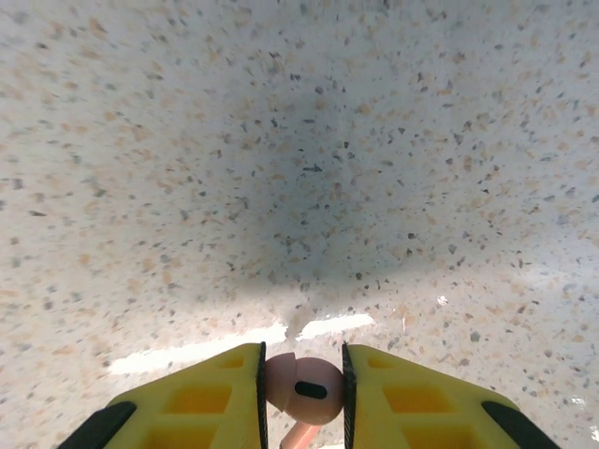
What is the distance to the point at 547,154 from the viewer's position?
112mm

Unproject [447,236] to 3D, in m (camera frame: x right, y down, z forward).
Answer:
(0.047, 0.003, 0.117)

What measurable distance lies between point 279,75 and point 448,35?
4.9 cm

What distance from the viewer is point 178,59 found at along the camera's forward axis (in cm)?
10.3

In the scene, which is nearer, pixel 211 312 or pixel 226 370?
pixel 226 370

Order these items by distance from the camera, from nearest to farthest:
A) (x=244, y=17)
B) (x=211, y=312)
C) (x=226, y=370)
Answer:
1. (x=226, y=370)
2. (x=244, y=17)
3. (x=211, y=312)

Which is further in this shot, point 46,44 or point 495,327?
point 495,327

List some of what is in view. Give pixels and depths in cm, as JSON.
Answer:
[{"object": "salmon-pink earbud", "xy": [301, 388], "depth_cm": 8.3}, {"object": "bare bench", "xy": [299, 140], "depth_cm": 10.9}]

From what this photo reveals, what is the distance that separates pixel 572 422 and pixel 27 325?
196 mm

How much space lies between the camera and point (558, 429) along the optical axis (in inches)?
5.32

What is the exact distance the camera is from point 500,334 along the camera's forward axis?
12.5 centimetres

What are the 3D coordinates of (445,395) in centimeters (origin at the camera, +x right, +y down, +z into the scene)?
(2.6, 3.0, 6.5)

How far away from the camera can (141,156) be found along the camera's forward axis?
0.109 meters

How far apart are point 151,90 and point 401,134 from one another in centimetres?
7.4

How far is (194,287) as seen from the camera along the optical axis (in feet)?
0.389

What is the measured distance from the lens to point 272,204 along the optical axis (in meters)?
0.113

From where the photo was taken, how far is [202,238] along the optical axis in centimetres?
11.5
